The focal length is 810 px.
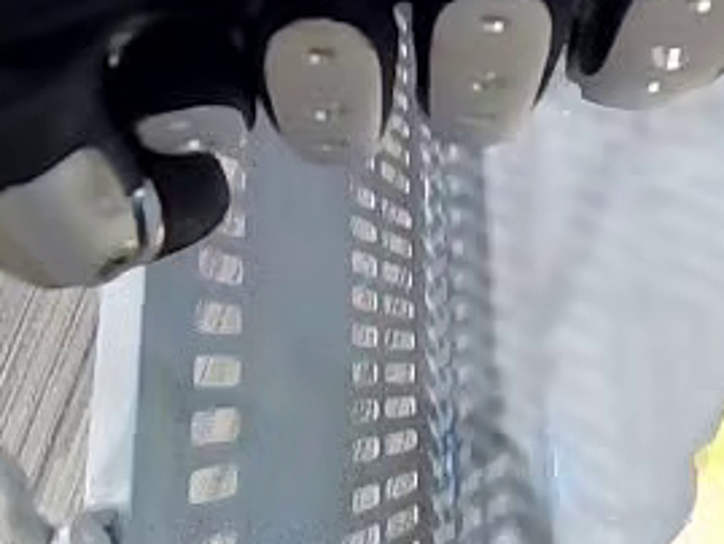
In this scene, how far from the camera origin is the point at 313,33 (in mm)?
75

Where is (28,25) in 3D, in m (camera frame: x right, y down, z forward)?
(-0.024, -0.018, 0.056)

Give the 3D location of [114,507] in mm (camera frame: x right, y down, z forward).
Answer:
(-48, 45, 162)

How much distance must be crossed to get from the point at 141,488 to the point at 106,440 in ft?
0.040

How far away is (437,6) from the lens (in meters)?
0.075

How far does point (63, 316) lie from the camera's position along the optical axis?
902 millimetres

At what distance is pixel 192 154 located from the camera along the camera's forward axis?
92mm

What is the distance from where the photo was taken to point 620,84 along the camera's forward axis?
8.9cm

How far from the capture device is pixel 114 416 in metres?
0.170

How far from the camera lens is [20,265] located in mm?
90

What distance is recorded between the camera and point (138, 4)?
0.252ft

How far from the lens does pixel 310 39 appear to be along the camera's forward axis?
0.076m

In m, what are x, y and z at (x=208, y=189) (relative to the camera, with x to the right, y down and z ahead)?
(-0.019, -0.010, 0.101)
